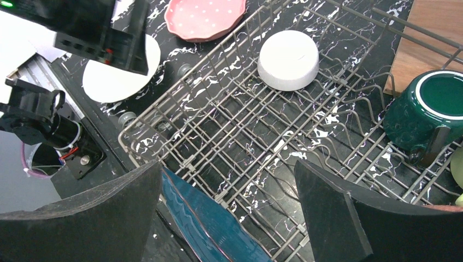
end effector lateral offset to the teal mug (millimeters; positive means right): 233
lateral correction for the white bowl @ [288, 57]: right
the white bowl @ [288, 57] approach depth from the jaw tips (millimeters): 257
fingers to the teal mug forward along the approach axis (millimeters): 111
